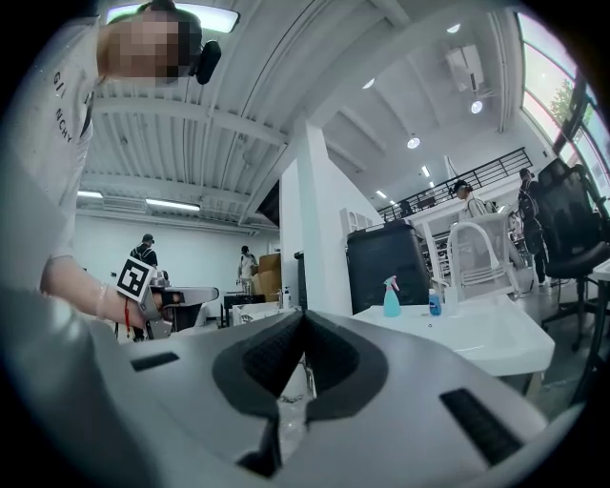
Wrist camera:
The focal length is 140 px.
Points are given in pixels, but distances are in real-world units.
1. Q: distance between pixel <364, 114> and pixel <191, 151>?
4.66 m
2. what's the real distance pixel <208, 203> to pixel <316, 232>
3.41 m
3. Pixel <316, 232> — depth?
0.98 m
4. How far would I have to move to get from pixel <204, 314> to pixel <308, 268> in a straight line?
3.55 m
